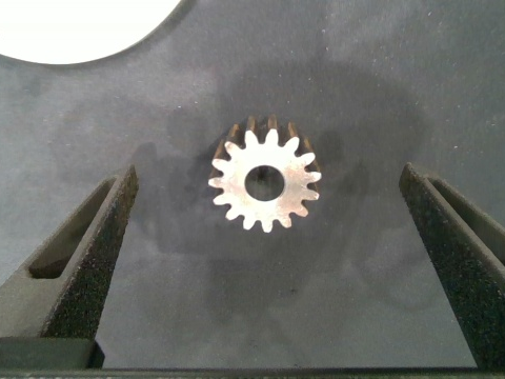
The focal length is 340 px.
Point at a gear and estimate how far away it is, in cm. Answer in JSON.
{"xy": [251, 156], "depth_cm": 12.4}
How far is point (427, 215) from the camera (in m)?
0.108
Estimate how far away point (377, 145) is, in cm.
14.4
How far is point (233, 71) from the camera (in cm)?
13.6
